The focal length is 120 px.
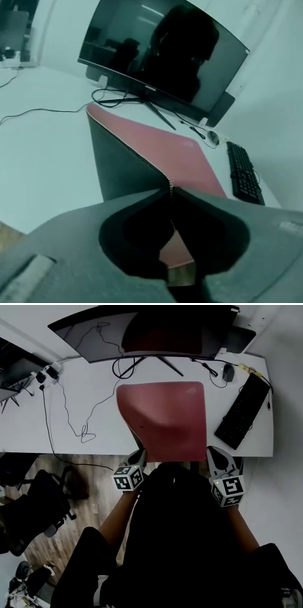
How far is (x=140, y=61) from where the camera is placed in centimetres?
36.7

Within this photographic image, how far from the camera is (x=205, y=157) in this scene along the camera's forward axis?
44.5cm

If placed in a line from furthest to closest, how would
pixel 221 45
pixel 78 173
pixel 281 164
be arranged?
pixel 281 164
pixel 221 45
pixel 78 173

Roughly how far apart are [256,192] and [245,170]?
119 millimetres

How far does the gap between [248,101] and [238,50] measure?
1.754ft

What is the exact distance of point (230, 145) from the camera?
605 millimetres

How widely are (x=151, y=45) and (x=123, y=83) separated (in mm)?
234

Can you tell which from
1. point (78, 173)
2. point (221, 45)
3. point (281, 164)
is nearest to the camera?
point (78, 173)

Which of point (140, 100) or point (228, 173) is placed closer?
point (228, 173)

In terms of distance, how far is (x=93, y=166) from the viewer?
252 millimetres

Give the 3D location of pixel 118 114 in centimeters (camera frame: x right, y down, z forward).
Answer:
(-12.2, -12.8, 41.8)

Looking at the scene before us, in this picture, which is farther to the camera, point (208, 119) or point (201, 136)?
point (208, 119)

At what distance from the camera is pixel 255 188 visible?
361 millimetres

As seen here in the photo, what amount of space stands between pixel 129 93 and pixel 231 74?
1.600 ft

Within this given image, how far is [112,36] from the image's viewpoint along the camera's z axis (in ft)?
0.994

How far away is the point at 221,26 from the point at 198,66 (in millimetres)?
189

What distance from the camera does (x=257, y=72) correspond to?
20.38 inches

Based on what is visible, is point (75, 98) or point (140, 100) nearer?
point (75, 98)

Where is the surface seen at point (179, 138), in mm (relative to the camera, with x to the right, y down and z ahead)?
(112, -50, 474)

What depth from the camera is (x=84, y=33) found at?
408 mm

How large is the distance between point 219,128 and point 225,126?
0.053m

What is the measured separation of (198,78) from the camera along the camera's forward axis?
40.6 centimetres

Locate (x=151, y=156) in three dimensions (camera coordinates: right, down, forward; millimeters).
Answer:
(0, 14, 343)
